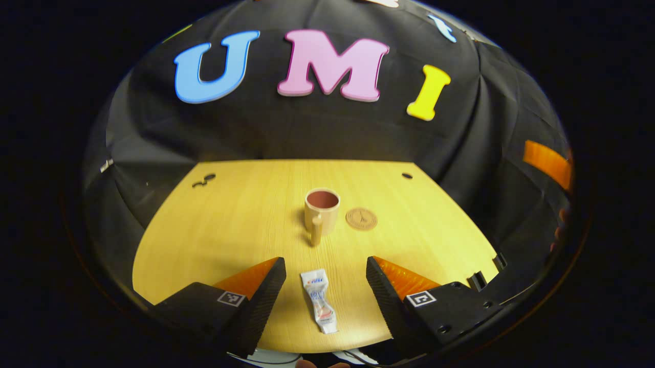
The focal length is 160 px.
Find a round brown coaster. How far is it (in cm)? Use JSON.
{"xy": [360, 217], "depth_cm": 44.9}
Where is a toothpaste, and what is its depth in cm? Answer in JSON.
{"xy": [314, 277], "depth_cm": 27.2}
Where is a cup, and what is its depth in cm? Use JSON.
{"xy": [321, 198], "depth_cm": 39.2}
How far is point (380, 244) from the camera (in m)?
0.370
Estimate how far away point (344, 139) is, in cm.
62.4
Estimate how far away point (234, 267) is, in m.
0.275
